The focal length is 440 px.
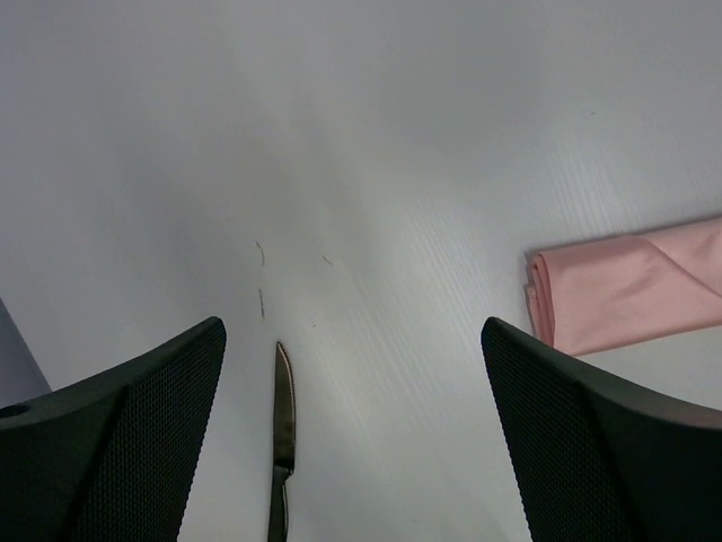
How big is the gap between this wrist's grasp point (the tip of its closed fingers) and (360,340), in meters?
0.22

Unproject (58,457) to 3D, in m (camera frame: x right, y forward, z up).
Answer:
(-0.046, 0.067, -0.028)

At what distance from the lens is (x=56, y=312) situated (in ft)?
1.20

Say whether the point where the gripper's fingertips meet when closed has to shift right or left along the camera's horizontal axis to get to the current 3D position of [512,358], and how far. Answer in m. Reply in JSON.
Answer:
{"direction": "right", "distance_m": 0.046}

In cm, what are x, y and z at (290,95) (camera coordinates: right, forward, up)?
(-5.5, 34.0, 13.7)

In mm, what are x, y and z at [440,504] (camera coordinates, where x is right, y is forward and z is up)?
(69, 390, -204)

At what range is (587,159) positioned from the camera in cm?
34.6

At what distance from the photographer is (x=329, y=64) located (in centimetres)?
33.7

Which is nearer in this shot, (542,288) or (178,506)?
(178,506)

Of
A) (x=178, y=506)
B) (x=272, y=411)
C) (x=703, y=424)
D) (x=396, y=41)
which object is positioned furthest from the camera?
(x=272, y=411)

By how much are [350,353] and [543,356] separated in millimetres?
271

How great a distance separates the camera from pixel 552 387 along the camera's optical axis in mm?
99

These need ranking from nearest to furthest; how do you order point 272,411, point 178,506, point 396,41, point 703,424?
point 703,424, point 178,506, point 396,41, point 272,411

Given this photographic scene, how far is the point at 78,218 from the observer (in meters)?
0.35

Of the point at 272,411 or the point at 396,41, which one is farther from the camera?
the point at 272,411

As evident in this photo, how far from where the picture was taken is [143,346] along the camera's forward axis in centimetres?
36.9

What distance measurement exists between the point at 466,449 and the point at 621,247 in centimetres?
21.0

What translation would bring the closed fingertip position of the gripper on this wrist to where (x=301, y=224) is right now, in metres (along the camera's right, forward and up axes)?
(-0.045, 0.205, 0.058)

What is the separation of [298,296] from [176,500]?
255 millimetres

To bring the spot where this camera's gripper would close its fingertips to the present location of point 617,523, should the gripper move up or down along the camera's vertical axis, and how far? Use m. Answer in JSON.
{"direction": "down", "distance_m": 0.025}

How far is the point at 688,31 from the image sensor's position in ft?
1.09

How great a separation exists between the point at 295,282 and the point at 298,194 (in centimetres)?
7.1

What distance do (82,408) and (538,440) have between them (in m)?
0.10

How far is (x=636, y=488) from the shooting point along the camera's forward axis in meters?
0.07

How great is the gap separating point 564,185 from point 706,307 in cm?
15.0

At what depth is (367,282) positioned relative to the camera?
361mm

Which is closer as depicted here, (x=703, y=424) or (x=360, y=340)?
(x=703, y=424)
